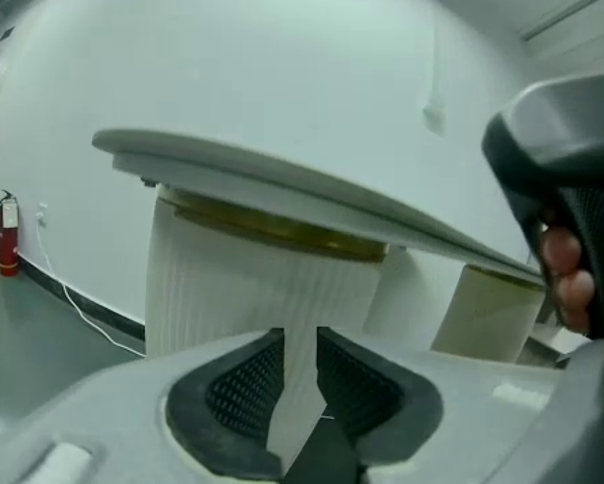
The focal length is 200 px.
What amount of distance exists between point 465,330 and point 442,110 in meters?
0.85

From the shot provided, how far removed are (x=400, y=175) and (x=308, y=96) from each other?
466mm

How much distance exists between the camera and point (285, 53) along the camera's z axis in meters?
0.61

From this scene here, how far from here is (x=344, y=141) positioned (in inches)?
27.25

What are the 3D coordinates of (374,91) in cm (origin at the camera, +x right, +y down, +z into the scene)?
(28.6, -59.5, 66.4)

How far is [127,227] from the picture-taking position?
0.69 m

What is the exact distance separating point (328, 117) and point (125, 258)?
39.21 inches

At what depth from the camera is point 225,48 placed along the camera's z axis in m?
0.58

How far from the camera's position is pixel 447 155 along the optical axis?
73.4cm

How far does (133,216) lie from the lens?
67.4 centimetres

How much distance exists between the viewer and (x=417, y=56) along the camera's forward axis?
641mm

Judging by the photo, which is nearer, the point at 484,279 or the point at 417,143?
the point at 484,279

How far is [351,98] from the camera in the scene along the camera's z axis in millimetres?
664

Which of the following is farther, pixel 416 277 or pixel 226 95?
pixel 416 277

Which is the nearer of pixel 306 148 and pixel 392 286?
pixel 306 148

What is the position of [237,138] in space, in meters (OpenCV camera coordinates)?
(-0.230, -0.363, 0.656)

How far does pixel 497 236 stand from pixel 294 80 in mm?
1233

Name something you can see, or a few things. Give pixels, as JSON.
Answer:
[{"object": "red fire extinguisher", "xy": [7, 239]}, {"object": "pedestal", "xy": [226, 278]}]
